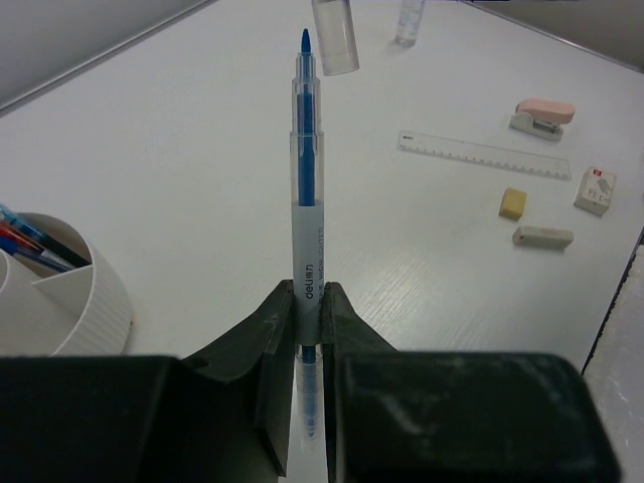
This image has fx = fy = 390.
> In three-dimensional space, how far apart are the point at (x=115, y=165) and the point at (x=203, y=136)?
10.8cm.
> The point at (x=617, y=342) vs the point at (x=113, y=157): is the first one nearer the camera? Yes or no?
Yes.
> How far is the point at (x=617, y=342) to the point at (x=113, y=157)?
56.6cm.
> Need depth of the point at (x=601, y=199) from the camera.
42.9cm.
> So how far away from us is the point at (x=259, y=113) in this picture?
51.0cm.
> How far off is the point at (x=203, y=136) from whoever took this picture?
48.5cm.
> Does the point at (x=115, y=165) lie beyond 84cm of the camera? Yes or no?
No.
